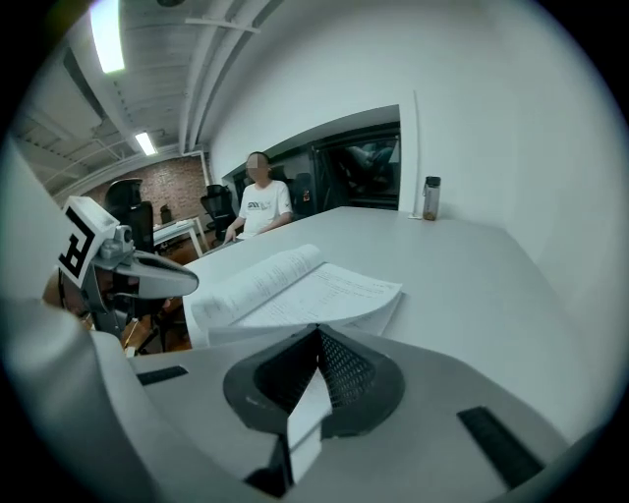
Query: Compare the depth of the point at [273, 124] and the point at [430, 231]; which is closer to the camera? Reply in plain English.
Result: Of the point at [430, 231] and the point at [273, 124], the one nearer the lens is the point at [430, 231].
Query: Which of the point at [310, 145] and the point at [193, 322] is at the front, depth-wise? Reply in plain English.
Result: Between the point at [193, 322] and the point at [310, 145], the nearer to the camera turns out to be the point at [193, 322].
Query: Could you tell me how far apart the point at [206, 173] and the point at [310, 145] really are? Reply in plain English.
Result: A straight line from the point at [206, 173] to the point at [310, 145] would be 3557 mm long.
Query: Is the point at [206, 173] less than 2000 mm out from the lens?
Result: no
